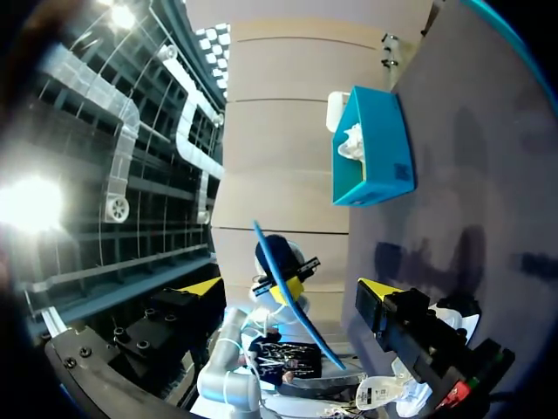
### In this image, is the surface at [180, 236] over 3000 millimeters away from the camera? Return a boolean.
true

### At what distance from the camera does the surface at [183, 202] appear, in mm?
Somewhere near 5239 millimeters.

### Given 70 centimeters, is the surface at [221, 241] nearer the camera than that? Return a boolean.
false

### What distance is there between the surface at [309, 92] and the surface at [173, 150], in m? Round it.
My estimate is 4.41 meters.

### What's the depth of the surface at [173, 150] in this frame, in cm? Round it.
Estimated at 422 centimeters.

